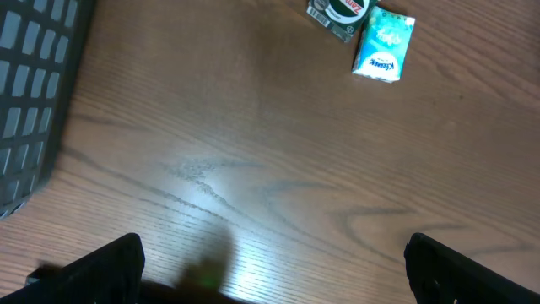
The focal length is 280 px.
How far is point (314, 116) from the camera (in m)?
0.349
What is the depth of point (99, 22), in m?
0.311
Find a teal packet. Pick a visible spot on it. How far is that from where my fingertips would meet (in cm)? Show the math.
Where the fingertips would meet: pixel (268, 249), depth ~ 9.5 cm
Teal packet: pixel (386, 35), depth ~ 31.3 cm
Ahead = object depth - fingertip depth = 31.3 - 9.5 = 21.8 cm
Right of the fingertips ~ 13.4 cm
Down from the fingertips ~ -16.9 cm
Total distance = sqrt(ahead**2 + right**2 + down**2) = sqrt(21.8**2 + 13.4**2 + (-16.9)**2) = 30.7 cm
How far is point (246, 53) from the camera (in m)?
0.332
